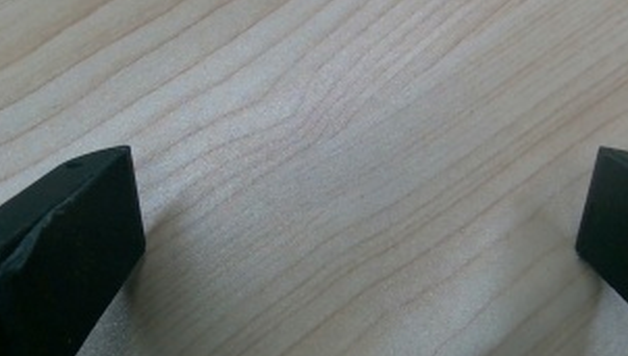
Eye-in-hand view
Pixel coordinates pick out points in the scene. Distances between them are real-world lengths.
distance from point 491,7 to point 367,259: 81 millimeters
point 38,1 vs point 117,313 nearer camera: point 117,313
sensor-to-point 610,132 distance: 110 millimeters
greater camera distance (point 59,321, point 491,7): point 491,7
